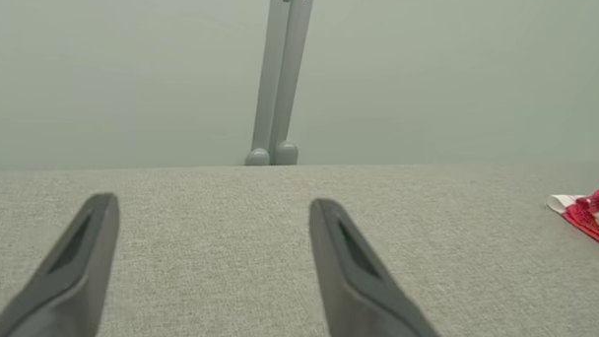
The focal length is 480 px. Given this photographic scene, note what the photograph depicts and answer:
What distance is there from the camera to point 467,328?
275mm

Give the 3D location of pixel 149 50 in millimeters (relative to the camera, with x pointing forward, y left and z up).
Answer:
(603, 192, 153)

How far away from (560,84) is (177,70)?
682mm

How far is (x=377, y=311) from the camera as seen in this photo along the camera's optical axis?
79mm

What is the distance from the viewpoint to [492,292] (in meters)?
0.31

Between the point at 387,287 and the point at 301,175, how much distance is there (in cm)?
34.0

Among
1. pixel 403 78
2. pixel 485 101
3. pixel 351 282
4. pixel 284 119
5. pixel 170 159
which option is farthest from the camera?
pixel 485 101

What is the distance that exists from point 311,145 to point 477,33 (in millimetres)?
305

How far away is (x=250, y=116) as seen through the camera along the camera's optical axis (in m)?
0.71

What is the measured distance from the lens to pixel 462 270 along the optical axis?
323mm

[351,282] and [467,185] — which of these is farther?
[467,185]

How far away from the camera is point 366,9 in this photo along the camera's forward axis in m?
0.72

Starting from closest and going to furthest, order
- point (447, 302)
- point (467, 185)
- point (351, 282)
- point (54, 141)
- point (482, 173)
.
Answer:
1. point (351, 282)
2. point (447, 302)
3. point (467, 185)
4. point (482, 173)
5. point (54, 141)

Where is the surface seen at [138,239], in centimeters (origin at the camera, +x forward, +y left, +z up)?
(28.6, 9.9, -4.4)

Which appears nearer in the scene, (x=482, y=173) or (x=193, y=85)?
(x=482, y=173)

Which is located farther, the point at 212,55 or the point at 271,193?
the point at 212,55

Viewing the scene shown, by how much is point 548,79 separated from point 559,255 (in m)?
0.65

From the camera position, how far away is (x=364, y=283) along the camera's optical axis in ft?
0.28

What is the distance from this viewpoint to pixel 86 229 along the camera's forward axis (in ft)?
0.28

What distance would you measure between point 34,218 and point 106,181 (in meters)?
0.07

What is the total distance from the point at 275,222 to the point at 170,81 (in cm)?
37.0

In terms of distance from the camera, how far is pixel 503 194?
0.45 meters

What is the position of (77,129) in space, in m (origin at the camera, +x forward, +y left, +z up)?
(0.606, 0.296, 0.054)
